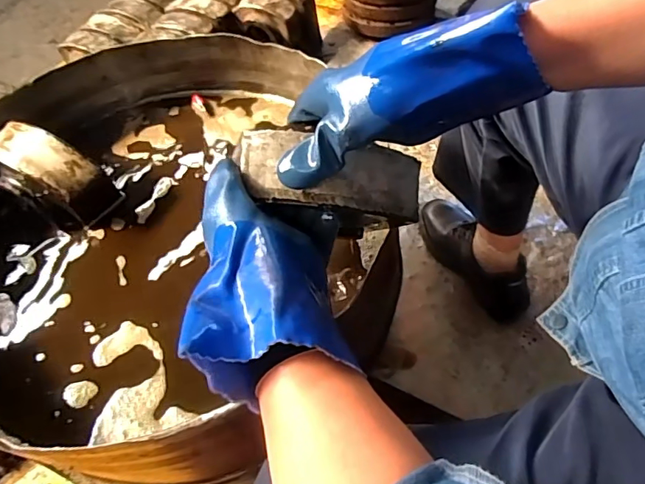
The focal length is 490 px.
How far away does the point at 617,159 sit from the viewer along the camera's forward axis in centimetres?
47.9

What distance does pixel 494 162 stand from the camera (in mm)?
634

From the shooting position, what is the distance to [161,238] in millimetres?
679

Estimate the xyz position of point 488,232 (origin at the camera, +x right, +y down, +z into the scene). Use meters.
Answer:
(0.267, -0.015, 0.762)

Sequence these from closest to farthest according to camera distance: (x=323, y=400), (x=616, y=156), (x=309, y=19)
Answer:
1. (x=323, y=400)
2. (x=616, y=156)
3. (x=309, y=19)

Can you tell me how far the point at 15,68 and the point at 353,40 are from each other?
100.9 centimetres

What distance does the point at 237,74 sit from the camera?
802 mm

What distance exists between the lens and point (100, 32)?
125.0cm

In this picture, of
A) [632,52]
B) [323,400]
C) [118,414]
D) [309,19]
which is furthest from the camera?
[309,19]

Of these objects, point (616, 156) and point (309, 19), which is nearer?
point (616, 156)

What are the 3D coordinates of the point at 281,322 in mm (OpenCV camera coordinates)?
(-23, 47, 288)

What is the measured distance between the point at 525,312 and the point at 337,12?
1072mm

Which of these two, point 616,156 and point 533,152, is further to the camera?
point 533,152

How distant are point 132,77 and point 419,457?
75.8 cm

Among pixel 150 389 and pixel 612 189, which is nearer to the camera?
pixel 612 189

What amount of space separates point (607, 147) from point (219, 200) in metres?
0.393

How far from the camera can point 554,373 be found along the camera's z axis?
79.4 centimetres

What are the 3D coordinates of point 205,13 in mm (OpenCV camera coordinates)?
(-279, -554, 1241)

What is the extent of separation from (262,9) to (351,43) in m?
0.251

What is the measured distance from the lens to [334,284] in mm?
599

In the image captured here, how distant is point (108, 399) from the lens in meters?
0.566

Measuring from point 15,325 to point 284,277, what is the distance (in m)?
0.463

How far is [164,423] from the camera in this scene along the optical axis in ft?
1.775
